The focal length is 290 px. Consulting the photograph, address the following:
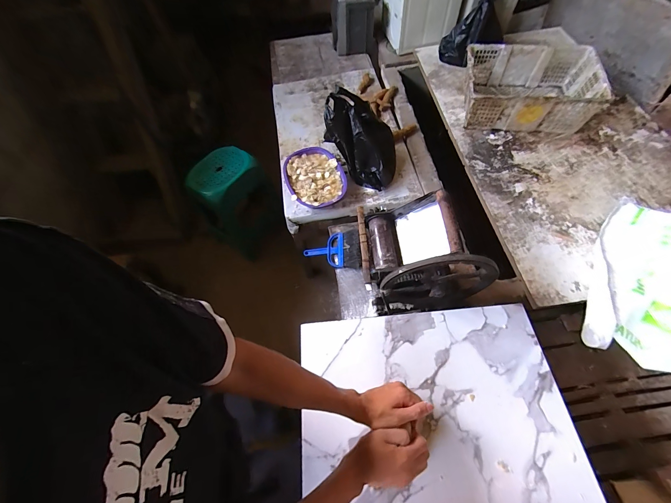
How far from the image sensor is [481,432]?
20.82 inches

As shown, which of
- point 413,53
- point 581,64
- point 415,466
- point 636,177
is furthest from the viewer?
point 413,53

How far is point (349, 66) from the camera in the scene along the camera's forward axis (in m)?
1.610

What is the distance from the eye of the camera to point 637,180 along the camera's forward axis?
3.390 ft

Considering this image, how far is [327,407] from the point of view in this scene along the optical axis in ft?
1.517

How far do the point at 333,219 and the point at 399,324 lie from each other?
1.917 ft

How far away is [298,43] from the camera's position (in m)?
1.758

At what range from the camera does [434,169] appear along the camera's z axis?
45.98 inches

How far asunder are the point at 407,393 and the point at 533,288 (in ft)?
2.021

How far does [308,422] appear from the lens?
0.561 m

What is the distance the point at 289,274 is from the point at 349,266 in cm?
78.9

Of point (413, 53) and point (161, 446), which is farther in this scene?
point (413, 53)

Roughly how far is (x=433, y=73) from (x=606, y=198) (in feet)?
3.027

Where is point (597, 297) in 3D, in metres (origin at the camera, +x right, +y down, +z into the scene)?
(0.738, 0.129, 0.814)

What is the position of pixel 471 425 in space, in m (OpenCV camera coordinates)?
(0.251, 0.322, 0.535)

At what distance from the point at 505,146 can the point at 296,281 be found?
3.880 feet

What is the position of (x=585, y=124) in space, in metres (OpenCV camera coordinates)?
(1.006, -0.510, 1.162)

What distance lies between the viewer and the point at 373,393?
511 millimetres

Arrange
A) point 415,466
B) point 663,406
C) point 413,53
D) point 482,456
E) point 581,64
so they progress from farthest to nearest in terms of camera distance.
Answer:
point 413,53, point 581,64, point 663,406, point 482,456, point 415,466

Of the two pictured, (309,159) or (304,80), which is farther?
(304,80)

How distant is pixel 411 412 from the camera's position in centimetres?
46.5

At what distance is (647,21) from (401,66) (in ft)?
3.156

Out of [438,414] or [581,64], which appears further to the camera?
[581,64]
